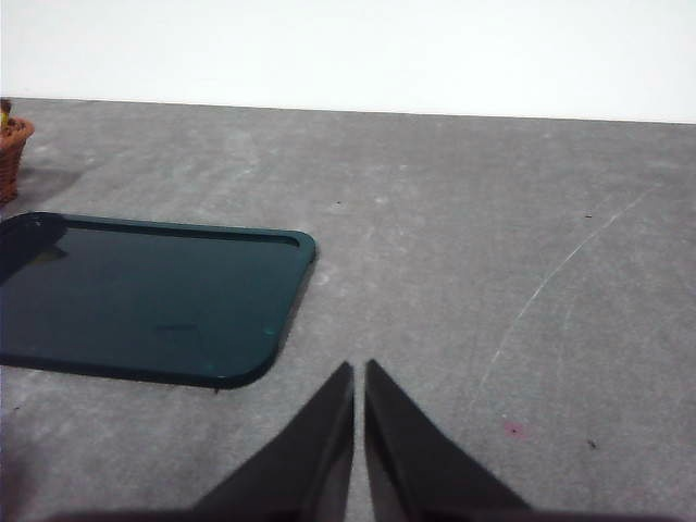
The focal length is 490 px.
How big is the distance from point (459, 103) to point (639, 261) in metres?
0.369

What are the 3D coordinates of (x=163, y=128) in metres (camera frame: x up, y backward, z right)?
(0.169, -0.634, -0.248)

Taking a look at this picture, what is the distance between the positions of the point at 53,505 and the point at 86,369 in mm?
81

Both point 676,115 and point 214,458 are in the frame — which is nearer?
point 214,458

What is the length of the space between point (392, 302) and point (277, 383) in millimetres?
99

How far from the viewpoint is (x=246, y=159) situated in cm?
55.2

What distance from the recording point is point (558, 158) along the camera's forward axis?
0.552m

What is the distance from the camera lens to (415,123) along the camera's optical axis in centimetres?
65.6

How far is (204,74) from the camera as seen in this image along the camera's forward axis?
27.25 inches

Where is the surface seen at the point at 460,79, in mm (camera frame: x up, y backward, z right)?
(238, -651, 138)

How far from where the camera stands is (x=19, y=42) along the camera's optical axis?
70.3 centimetres

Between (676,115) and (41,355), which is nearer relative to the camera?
(41,355)

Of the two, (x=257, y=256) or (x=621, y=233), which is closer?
(x=257, y=256)

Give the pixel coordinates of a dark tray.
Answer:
(140,295)

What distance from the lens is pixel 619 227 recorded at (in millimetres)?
422

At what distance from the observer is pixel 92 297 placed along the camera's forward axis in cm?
33.6

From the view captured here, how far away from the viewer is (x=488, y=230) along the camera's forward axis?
16.48 inches

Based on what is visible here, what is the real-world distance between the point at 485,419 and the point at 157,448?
165 millimetres
